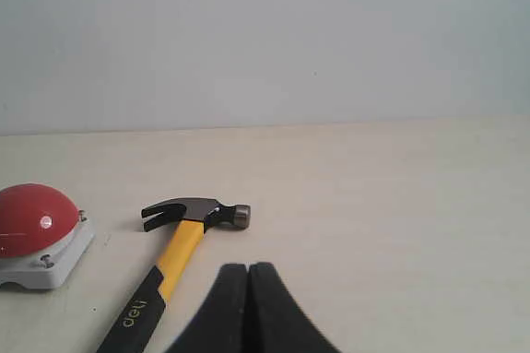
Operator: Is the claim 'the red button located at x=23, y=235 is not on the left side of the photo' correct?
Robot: no
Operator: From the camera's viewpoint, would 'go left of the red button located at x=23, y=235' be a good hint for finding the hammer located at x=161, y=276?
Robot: no
